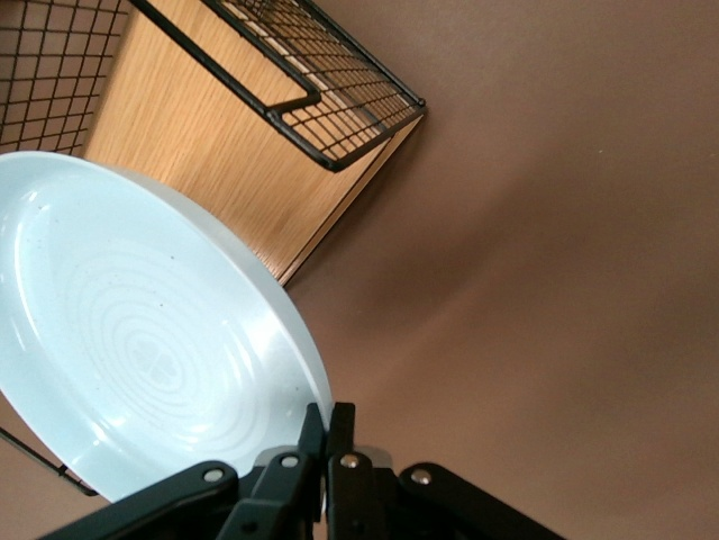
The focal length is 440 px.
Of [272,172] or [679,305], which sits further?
[679,305]

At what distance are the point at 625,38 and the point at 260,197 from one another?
0.288 metres

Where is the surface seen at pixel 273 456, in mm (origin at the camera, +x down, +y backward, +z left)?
(53, -123, 25)

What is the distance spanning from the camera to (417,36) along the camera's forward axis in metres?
0.351

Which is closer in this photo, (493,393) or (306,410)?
(306,410)

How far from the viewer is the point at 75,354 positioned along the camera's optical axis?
0.688ft

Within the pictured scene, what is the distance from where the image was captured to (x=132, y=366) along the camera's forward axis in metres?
0.202

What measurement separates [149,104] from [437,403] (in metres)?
0.410

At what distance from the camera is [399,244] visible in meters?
0.431

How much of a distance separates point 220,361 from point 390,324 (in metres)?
0.307

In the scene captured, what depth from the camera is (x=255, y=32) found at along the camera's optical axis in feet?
0.671

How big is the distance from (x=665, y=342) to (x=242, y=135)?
0.409 m

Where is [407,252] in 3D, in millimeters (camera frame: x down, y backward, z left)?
(-19, -432, -44)

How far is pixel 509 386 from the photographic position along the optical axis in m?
0.466

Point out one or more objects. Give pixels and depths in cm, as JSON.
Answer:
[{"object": "plate", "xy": [146, 336], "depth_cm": 18.9}]

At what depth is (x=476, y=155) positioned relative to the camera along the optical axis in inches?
14.85

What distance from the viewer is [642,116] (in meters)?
0.332
